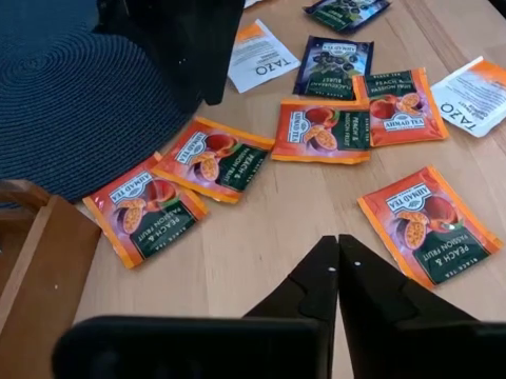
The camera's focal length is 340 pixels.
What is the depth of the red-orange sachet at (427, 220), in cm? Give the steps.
True size ≈ 7.3 cm
Endpoints: (400, 180), (461, 270)
Size in the image = √((461 - 400)² + (270 - 180)²) = 109 px
Distance = focal length × true size / size in the image = 340 × 7.3 / 109 = 22.8 cm
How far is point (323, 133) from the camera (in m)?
0.275
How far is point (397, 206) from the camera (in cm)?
23.7
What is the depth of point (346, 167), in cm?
26.2
